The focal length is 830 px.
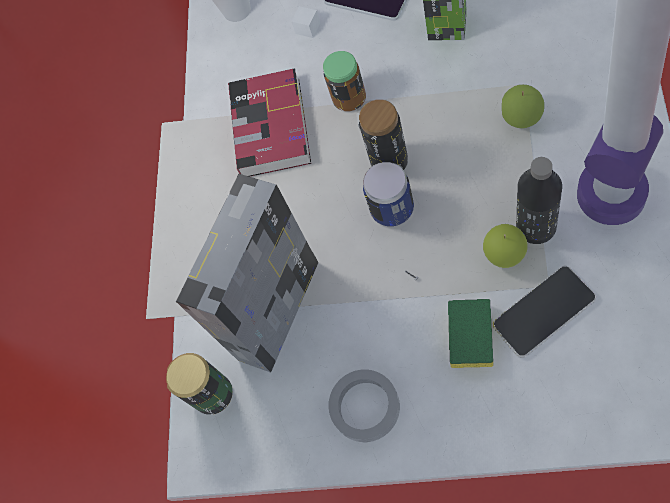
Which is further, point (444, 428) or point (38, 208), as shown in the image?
point (38, 208)

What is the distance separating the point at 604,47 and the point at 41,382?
1610mm

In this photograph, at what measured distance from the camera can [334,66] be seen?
140.2 centimetres

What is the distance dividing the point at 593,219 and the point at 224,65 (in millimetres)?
735

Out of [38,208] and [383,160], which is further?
[38,208]

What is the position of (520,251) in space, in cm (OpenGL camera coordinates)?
(28.5, 0.1, -126.6)

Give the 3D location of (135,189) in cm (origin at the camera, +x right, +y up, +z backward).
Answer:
(-56.4, 17.6, -239.1)

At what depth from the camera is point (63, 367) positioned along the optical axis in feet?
7.26

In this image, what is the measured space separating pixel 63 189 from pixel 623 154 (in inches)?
68.93

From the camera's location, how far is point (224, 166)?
148.6 centimetres

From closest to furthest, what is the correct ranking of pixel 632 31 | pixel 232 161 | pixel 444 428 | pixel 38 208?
pixel 632 31
pixel 444 428
pixel 232 161
pixel 38 208

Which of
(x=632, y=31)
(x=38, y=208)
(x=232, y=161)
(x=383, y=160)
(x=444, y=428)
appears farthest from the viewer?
(x=38, y=208)

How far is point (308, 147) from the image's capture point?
1.47m

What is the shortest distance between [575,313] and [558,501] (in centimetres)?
77.0

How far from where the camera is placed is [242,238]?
3.616 feet

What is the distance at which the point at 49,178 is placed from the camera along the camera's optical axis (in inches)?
96.84

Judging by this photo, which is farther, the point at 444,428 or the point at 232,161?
the point at 232,161

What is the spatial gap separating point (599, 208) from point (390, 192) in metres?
0.33

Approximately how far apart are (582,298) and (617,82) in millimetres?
374

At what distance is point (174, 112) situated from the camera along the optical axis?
97.34 inches

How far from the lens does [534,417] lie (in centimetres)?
121.6

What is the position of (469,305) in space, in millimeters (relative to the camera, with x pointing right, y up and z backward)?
(206, -83, -1271)

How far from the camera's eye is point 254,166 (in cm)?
144.3
